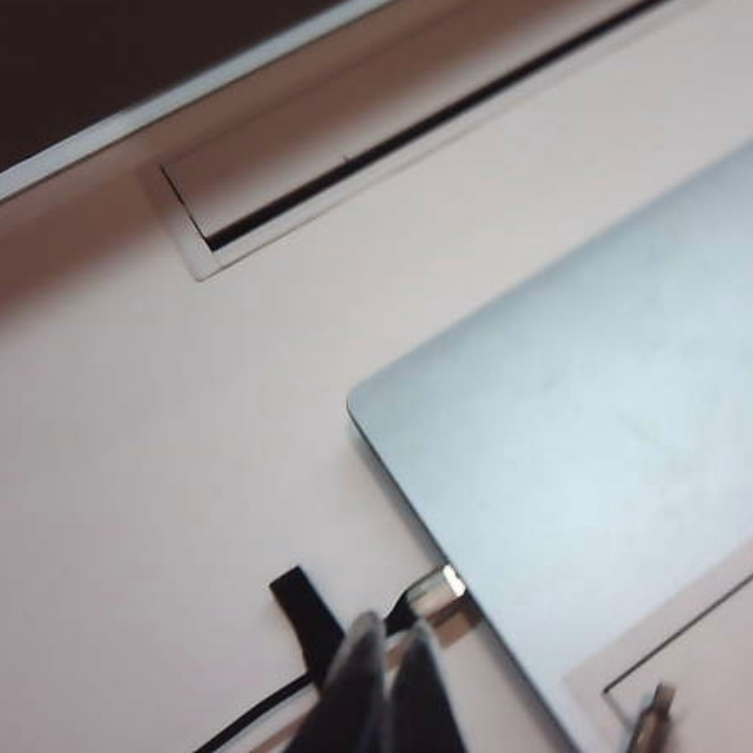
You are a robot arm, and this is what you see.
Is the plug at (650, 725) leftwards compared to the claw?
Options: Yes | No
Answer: No
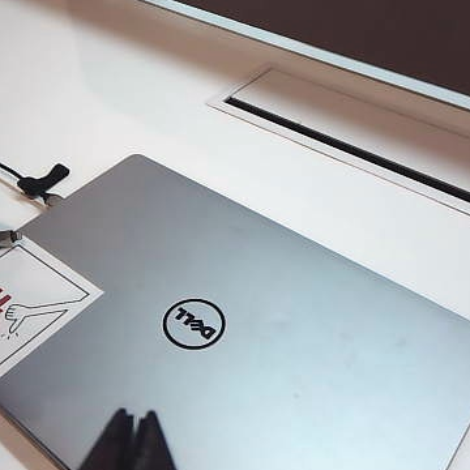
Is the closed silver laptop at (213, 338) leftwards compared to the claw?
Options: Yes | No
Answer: No
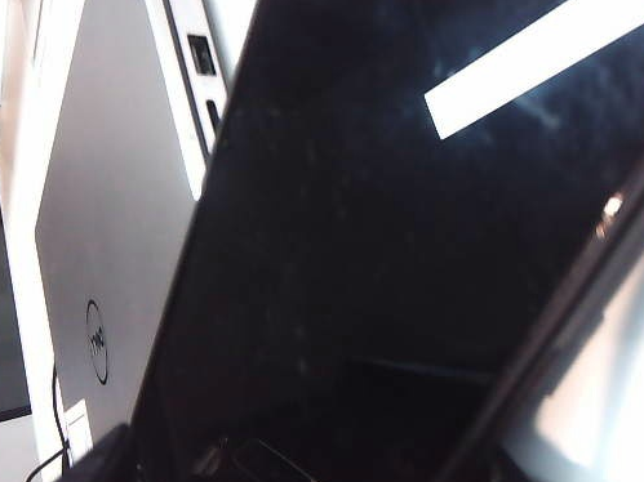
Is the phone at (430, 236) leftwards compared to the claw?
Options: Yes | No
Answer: No
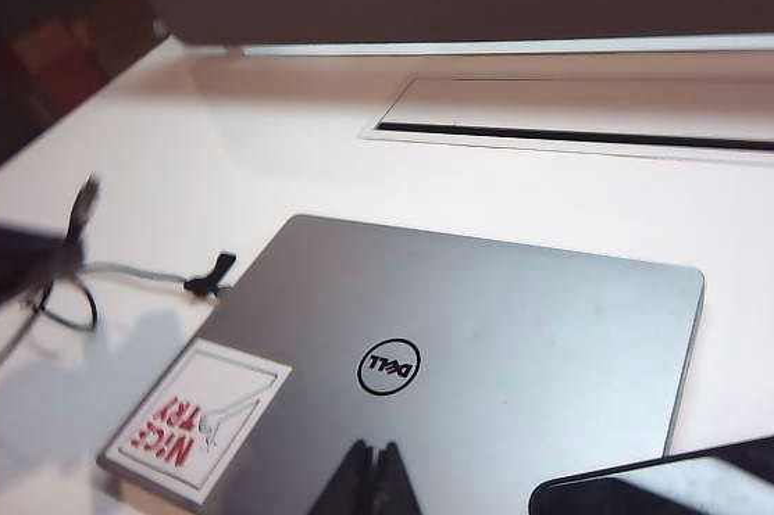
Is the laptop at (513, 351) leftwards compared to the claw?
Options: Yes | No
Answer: No
